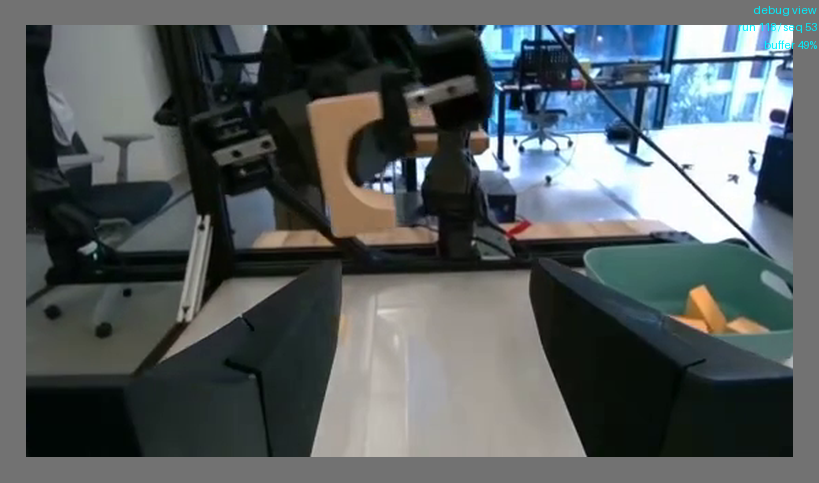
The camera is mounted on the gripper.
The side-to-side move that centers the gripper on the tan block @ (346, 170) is 38 millimetres to the left.
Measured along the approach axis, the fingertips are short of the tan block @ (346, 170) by 106 millimetres.
